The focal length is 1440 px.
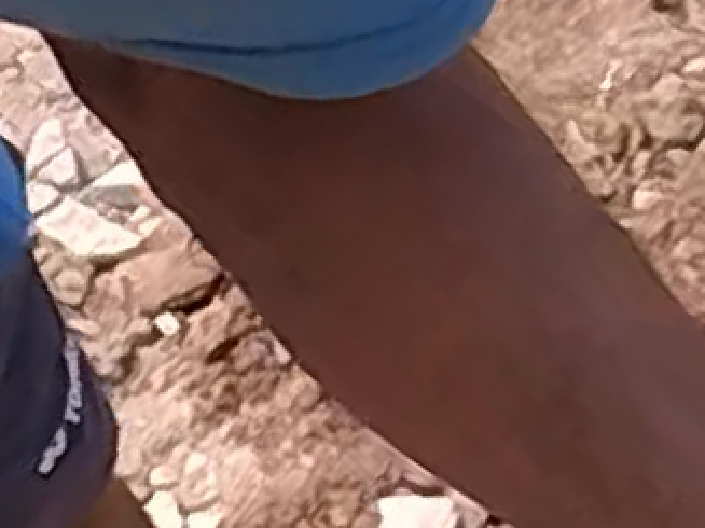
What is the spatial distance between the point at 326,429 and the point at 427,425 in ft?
3.547

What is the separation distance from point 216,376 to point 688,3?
0.725 metres

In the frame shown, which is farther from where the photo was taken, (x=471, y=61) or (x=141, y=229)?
(x=141, y=229)

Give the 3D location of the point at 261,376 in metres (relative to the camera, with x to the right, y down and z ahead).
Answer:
(-0.091, 0.112, 1.446)

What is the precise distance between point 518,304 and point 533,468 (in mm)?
34

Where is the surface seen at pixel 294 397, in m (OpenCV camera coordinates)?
(-0.057, 0.132, 1.423)

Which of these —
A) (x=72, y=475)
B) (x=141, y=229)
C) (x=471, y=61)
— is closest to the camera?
(x=471, y=61)

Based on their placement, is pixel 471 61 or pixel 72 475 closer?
pixel 471 61

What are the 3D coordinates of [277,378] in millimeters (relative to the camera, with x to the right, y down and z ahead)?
(-75, 114, 1437)

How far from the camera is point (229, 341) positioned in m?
1.473

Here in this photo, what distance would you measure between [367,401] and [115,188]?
4.154 ft

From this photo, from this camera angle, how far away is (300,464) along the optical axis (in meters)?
1.388

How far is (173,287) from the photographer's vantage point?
4.941ft

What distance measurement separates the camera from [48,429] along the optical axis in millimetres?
696

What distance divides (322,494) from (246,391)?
0.489 feet

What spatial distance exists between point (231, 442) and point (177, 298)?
170 mm

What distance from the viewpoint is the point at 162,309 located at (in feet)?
4.923

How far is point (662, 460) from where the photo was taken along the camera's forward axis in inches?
11.01

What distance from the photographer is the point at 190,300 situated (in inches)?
58.99

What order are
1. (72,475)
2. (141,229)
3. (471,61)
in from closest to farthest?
(471,61)
(72,475)
(141,229)

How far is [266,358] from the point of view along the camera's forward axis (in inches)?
56.94

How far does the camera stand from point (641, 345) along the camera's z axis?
289 mm
